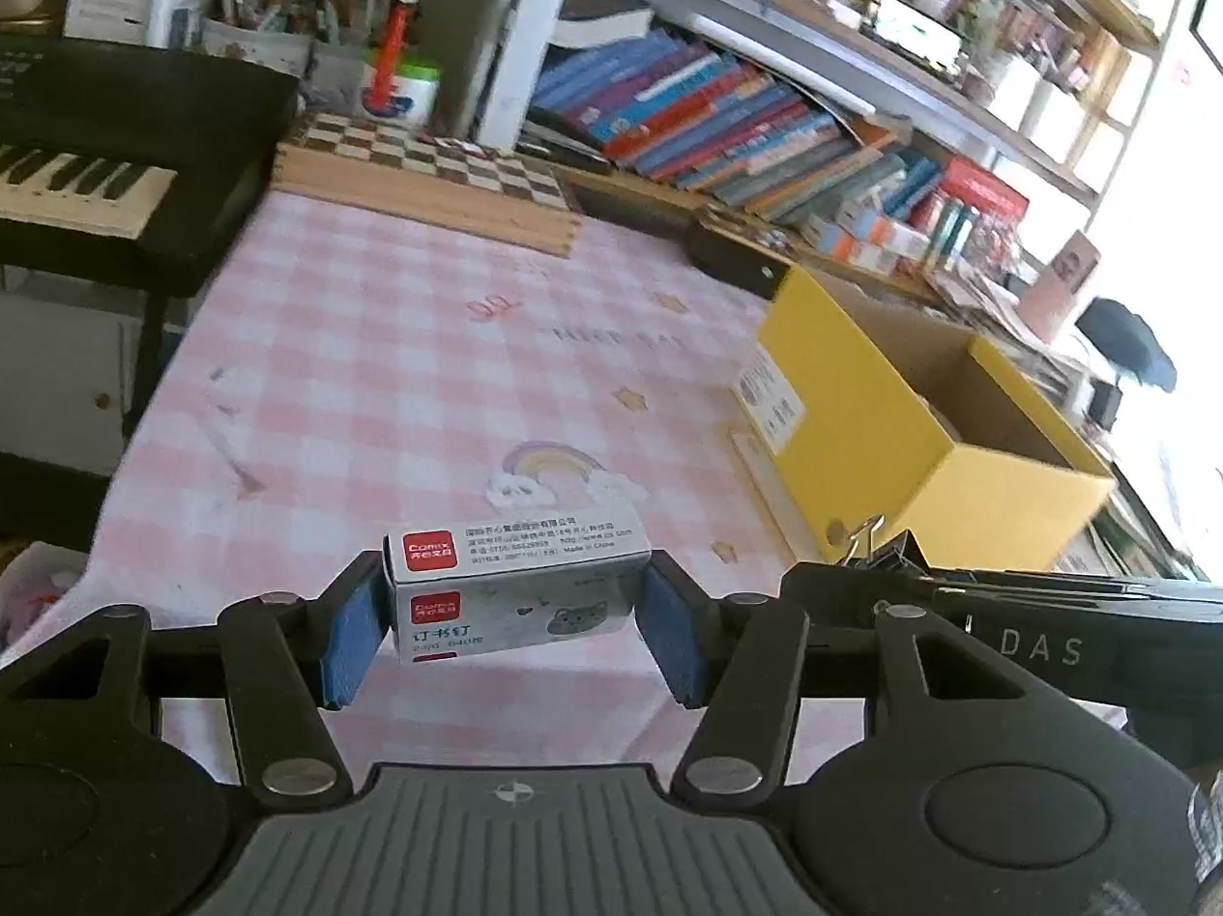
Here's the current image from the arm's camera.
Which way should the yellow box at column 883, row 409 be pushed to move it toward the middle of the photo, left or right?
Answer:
Left.
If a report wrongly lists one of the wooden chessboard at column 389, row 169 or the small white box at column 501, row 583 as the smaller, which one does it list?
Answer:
The wooden chessboard.
